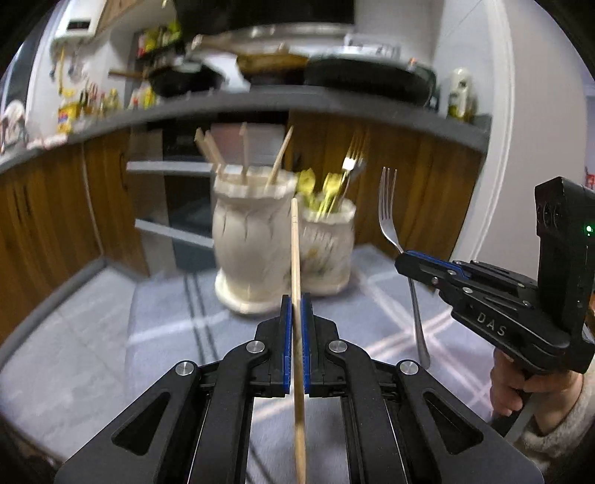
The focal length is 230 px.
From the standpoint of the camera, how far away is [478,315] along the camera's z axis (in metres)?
0.090

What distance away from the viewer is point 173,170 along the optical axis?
1.757 ft

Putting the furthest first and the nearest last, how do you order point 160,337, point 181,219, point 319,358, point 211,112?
point 181,219
point 211,112
point 160,337
point 319,358

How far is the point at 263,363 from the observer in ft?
0.244

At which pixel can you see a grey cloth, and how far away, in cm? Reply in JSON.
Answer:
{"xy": [167, 328], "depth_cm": 22.5}

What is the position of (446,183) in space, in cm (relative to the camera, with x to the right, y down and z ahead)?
(32.3, -13.5, 41.1)

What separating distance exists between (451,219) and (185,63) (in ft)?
3.492

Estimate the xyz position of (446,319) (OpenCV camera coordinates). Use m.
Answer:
(0.222, 0.110, 0.276)

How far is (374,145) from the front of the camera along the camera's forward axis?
42.6 centimetres

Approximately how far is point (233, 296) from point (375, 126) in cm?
41.2

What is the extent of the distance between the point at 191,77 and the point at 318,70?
2.197ft

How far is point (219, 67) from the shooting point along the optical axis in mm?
881

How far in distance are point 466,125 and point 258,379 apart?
1.703ft

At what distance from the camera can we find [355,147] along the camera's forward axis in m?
0.440

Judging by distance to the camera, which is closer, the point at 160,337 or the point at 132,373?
the point at 132,373

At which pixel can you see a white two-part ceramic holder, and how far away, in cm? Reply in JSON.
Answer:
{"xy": [253, 238], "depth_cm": 20.9}

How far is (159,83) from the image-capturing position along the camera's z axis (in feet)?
2.033

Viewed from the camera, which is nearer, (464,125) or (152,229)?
(464,125)

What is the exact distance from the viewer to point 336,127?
0.430 meters
